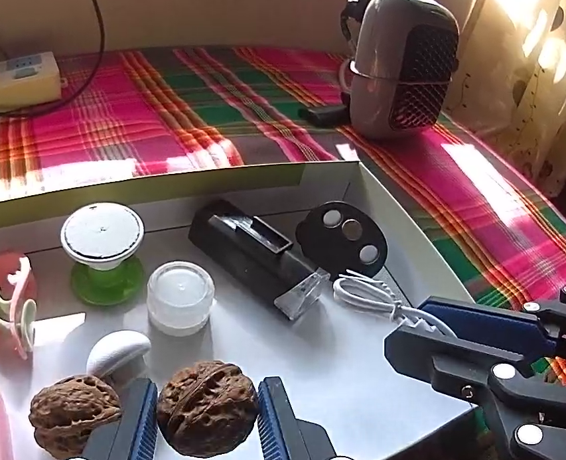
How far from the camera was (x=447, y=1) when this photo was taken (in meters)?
0.587

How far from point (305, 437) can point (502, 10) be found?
77.9 cm

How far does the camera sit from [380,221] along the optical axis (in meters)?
0.224

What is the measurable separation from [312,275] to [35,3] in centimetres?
39.8

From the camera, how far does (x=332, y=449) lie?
0.273 ft

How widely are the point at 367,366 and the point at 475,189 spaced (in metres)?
0.238

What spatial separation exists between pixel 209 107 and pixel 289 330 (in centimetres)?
22.1

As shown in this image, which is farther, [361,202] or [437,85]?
[437,85]

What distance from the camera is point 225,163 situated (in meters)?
0.265

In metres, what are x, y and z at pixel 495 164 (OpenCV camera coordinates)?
(0.238, -0.077, 0.407)

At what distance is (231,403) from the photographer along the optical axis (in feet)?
0.330

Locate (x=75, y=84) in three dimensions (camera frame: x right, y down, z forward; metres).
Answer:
(-0.182, -0.141, 0.326)

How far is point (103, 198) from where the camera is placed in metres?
0.173

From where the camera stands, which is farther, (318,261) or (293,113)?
(293,113)

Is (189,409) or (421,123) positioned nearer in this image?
(189,409)

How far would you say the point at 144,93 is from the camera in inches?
13.01

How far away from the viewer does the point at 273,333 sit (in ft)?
0.573

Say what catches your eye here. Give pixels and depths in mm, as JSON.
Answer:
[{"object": "small white mushroom-shaped knob", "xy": [118, 353], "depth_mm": 124}, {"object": "white-topped green suction stand", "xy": [103, 252], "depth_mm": 144}, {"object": "small white round jar", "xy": [181, 295], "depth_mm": 155}]
